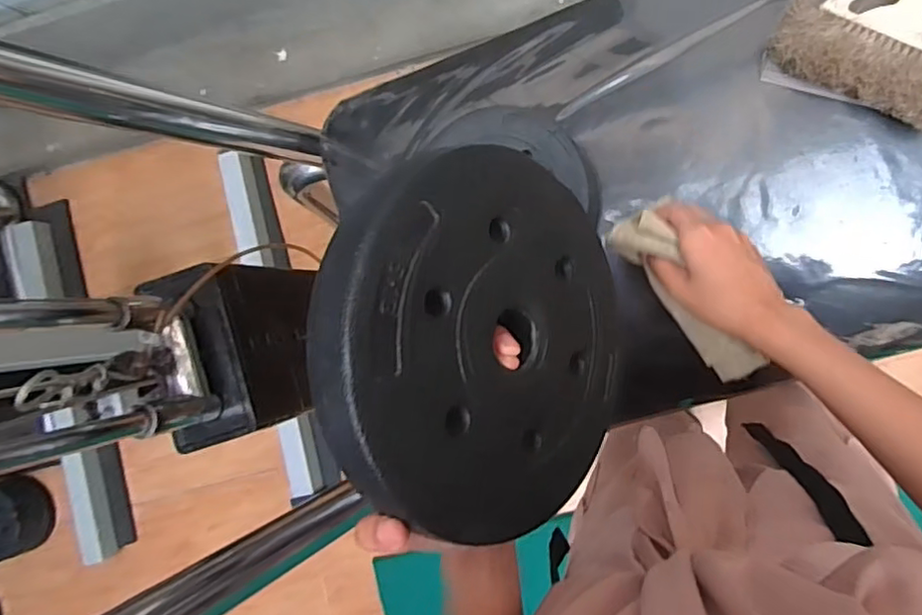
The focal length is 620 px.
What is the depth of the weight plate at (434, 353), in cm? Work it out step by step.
Edge pixels: (462, 146), (462, 544)
Real size ≈ 19.2 cm
Size in pixels = 544 − 146 = 398 px
Distance from the camera = focal length × real size ÷ size in pixels = 620 × 19.2 ÷ 398 = 29.9 cm
